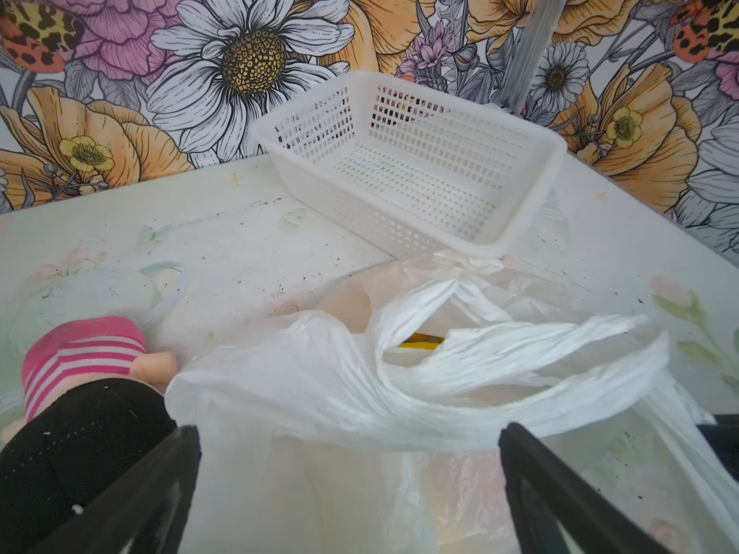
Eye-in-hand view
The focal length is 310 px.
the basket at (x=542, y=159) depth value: 415 mm
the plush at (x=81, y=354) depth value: 244 mm
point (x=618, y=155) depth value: 601 mm
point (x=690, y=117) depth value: 501 mm
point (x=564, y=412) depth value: 146 mm
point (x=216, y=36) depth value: 421 mm
